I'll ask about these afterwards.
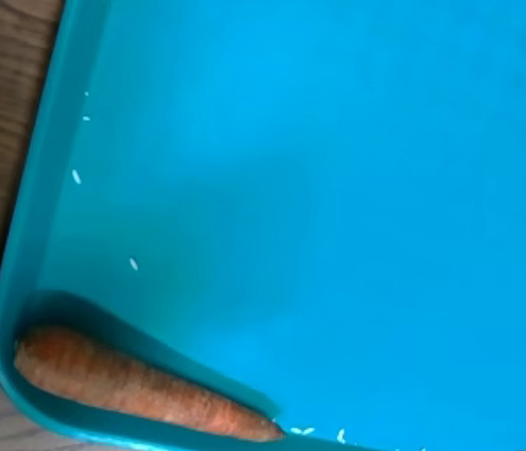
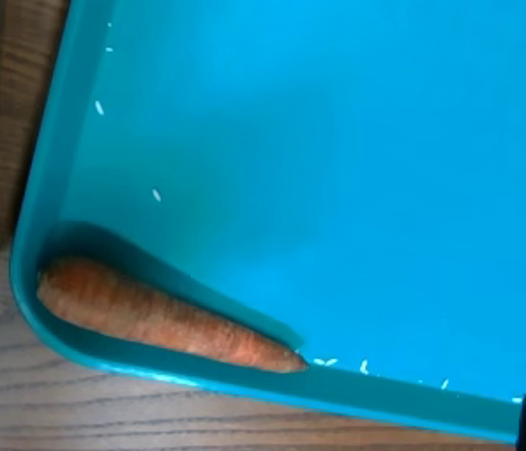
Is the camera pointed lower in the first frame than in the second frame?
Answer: No
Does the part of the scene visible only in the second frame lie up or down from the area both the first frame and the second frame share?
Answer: Down
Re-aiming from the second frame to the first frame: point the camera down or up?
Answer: Up
